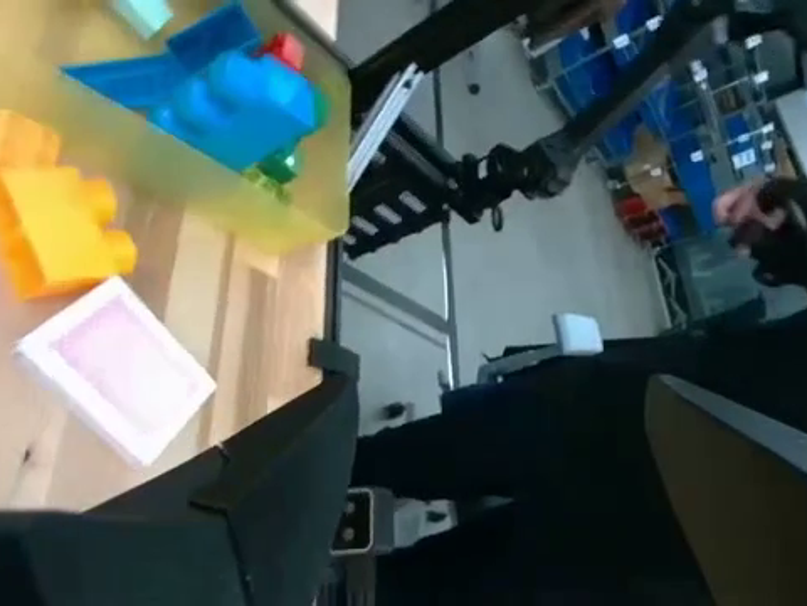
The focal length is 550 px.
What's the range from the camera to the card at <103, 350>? 29.9 cm
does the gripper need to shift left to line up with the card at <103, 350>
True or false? true
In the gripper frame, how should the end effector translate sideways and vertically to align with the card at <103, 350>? left 20.8 cm, then down 6.9 cm
